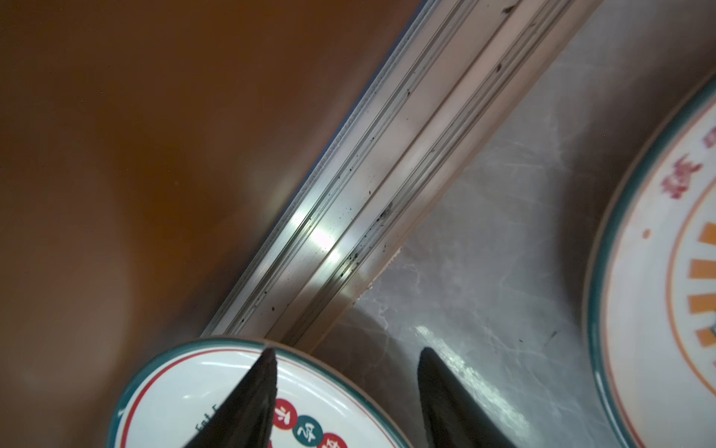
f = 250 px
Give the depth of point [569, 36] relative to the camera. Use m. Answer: 0.10 m
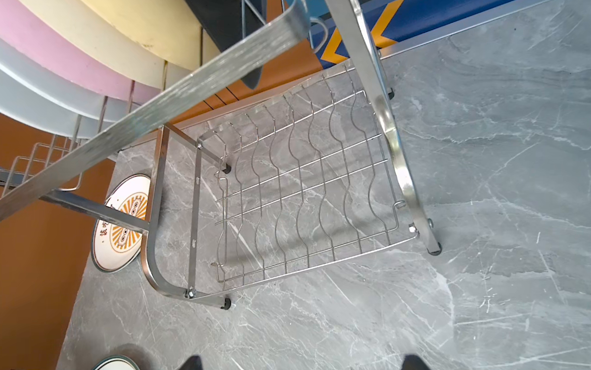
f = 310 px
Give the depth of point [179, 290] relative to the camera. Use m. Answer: 0.41 m
